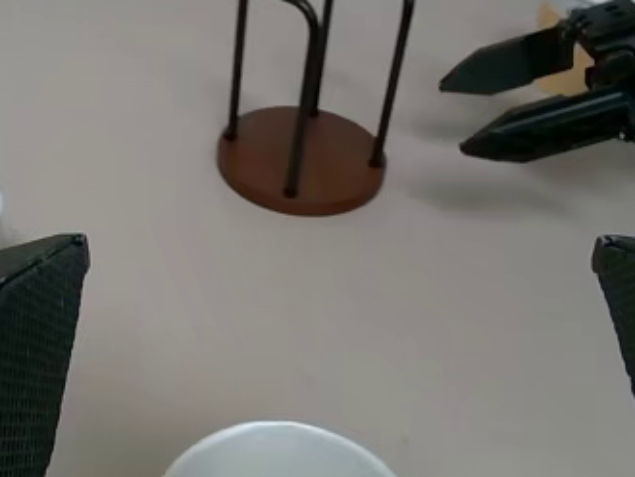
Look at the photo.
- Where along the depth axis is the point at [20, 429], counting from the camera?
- 7.6 centimeters, roughly.
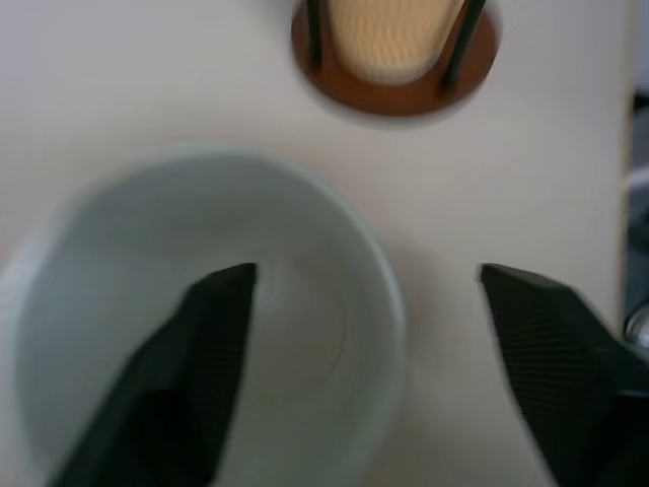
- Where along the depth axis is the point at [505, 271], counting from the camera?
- 9.2 centimeters, roughly.
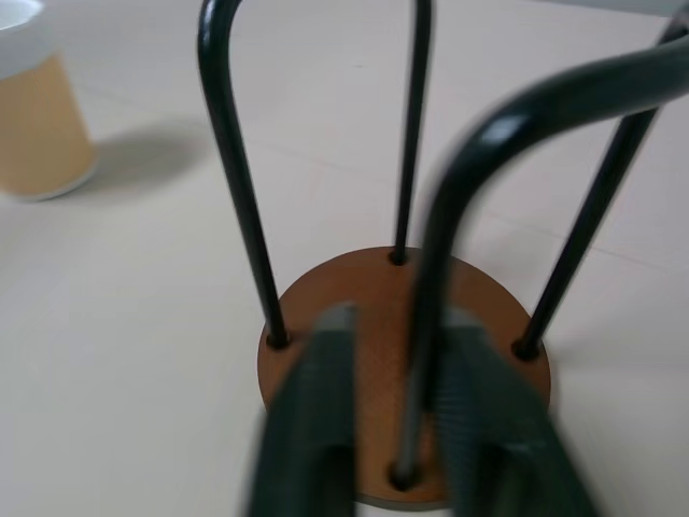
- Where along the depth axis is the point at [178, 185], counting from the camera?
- 24.8 centimeters, roughly.
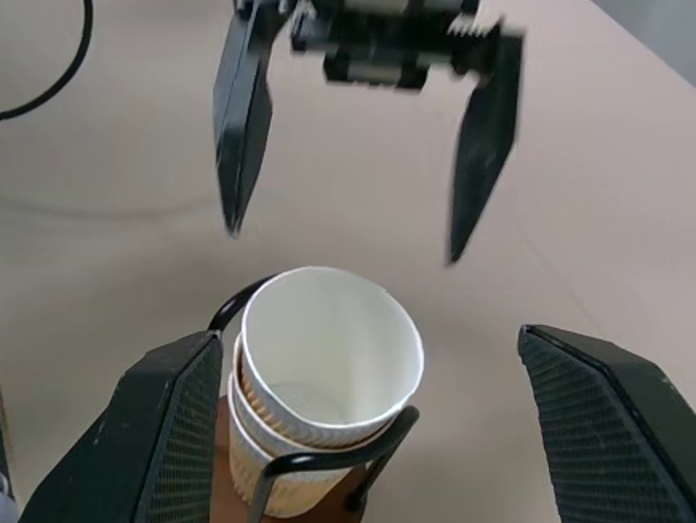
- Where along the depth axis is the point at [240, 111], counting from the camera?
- 19.0 centimeters, roughly.
